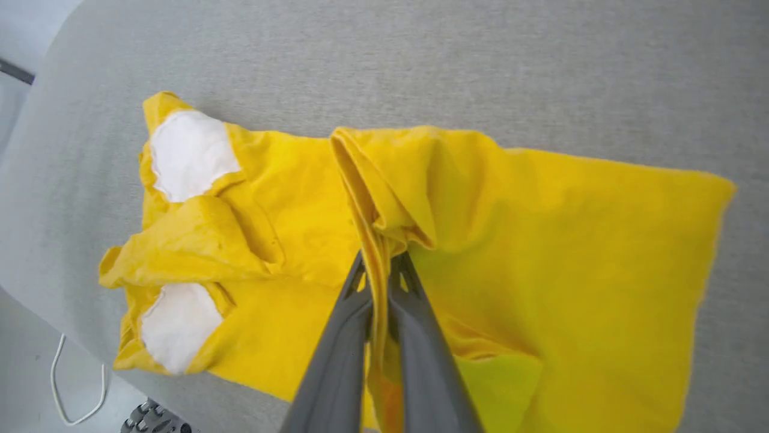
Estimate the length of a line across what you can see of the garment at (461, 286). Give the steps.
Actual size: about 29.9 cm
Edge pixels: (142, 229), (692, 328)
Size in the image = sqrt((692 - 142)^2 + (328 - 229)^2) = 559 px
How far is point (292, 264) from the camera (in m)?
0.17
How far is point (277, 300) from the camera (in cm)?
17.5
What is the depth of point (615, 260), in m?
0.12
